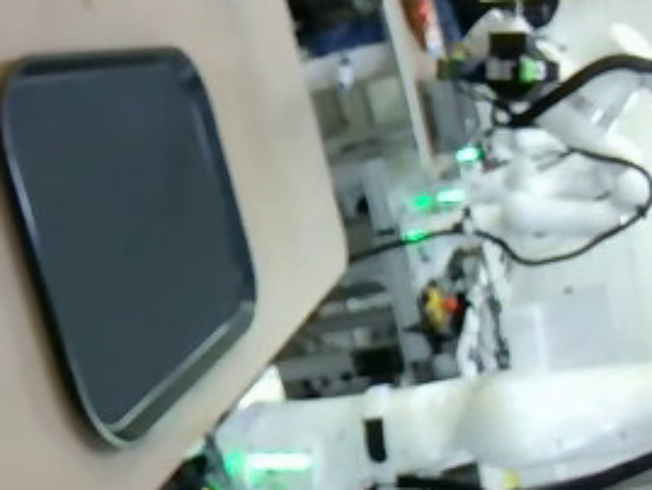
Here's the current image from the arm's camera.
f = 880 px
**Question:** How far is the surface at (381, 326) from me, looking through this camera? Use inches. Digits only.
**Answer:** 110.9

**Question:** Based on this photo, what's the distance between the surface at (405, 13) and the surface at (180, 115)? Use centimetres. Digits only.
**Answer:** 176.8

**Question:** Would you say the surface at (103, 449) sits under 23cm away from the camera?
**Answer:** no

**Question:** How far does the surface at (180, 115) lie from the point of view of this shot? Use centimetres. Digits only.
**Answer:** 75.3

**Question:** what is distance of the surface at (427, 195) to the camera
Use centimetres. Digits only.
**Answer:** 275.0

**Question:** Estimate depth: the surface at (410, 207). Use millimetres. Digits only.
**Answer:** 2699

